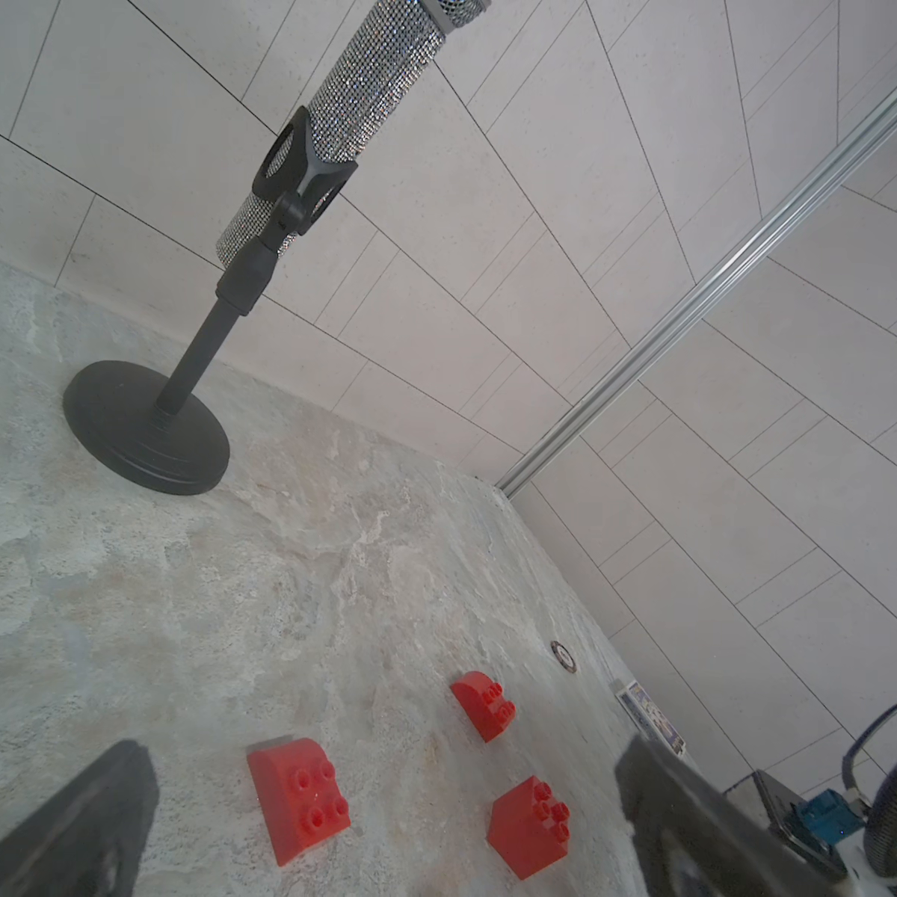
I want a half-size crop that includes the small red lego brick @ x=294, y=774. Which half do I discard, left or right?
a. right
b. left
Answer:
a
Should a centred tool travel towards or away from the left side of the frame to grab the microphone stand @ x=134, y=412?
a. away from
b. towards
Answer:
b
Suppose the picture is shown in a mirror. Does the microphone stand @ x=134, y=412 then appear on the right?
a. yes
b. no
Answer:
a
